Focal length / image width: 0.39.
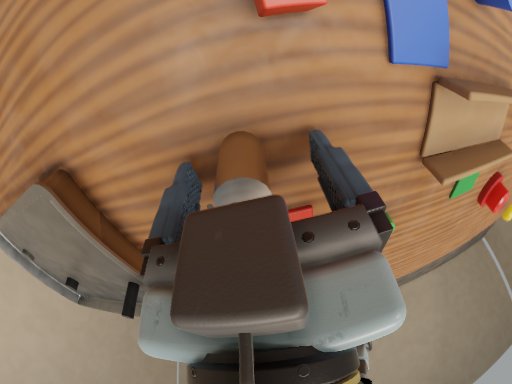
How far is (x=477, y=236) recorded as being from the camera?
10.736 ft

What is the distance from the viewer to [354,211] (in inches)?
2.77

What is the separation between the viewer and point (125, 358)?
2452mm

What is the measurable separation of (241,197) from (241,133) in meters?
0.06

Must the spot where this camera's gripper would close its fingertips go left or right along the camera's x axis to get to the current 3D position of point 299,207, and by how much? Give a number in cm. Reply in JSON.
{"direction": "right", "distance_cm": 5.1}

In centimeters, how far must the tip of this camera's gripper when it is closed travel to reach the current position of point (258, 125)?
2.8

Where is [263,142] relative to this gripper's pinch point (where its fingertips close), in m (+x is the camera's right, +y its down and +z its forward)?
(0.010, -0.015, 0.005)

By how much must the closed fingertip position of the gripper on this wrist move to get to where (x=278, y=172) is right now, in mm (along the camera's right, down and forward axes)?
(24, 8, 27)

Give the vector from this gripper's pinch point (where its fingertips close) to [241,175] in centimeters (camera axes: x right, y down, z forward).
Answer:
(-0.4, 1.7, -4.6)

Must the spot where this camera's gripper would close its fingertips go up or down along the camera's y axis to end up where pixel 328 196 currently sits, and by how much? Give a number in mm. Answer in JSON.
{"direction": "down", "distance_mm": 29}

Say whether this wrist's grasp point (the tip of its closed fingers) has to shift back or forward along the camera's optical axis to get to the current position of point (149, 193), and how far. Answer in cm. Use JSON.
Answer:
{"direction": "forward", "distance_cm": 3.2}

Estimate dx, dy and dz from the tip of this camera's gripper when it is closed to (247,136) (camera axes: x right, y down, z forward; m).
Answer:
(-0.003, -0.016, -0.009)

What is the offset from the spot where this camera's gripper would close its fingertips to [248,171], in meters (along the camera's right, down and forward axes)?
(-0.001, 0.014, -0.043)

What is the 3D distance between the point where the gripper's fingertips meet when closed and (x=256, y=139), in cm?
1.6

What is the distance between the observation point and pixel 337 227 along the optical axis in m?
0.07

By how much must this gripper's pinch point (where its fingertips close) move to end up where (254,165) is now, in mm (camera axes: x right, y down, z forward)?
(3, 10, -36)

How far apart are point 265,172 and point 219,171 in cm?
2.9

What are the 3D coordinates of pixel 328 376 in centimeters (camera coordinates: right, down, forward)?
(1.8, 4.7, 3.3)

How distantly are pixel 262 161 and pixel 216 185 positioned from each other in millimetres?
36

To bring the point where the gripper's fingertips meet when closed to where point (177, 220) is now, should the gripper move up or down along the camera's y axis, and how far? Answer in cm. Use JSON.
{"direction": "down", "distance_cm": 4.2}
